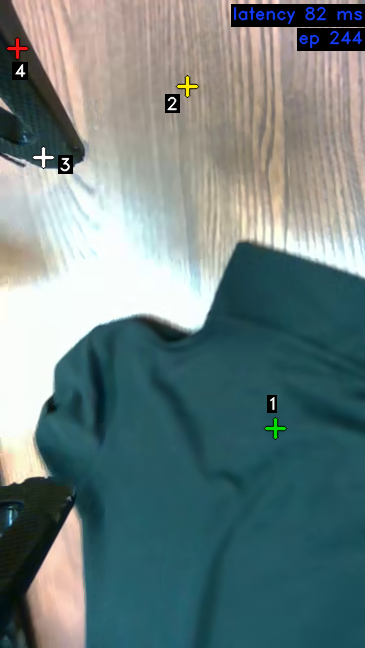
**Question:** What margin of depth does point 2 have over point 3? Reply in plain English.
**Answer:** The depth of point 2 minus the depth of point 3 comes out to 15.2 cm.

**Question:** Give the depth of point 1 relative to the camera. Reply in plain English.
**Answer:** The camera depth at point 1 is 26.9 cm.

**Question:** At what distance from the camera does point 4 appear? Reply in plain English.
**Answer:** The picture puts point 4 at a depth of 5.8 cm.

